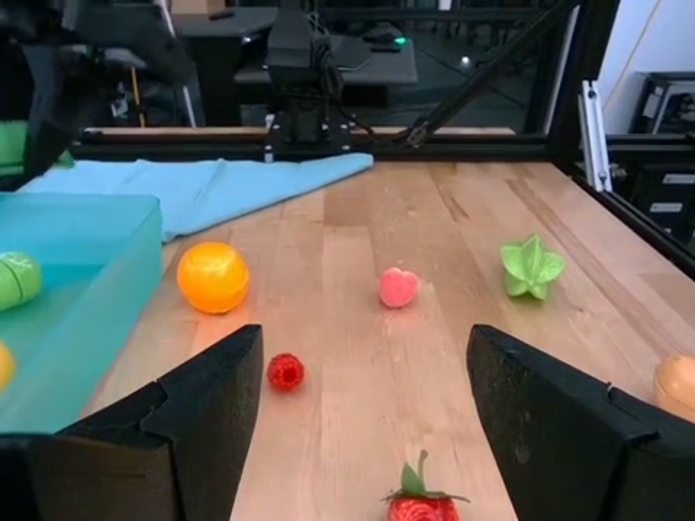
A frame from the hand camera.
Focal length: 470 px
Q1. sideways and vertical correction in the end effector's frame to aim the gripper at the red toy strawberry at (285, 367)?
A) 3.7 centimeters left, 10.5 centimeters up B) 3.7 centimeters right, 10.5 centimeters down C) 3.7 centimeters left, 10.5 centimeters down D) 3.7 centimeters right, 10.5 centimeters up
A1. C

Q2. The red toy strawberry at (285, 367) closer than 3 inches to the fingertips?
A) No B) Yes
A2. A

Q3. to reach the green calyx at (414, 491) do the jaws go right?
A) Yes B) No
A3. A

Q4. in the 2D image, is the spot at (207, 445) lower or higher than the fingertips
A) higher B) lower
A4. B

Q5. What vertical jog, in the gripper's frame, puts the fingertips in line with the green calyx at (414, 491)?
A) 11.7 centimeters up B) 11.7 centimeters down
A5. B

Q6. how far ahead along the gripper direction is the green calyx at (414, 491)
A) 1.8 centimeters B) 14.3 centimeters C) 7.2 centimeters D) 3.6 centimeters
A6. C

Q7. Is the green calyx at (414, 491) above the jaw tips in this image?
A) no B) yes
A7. A

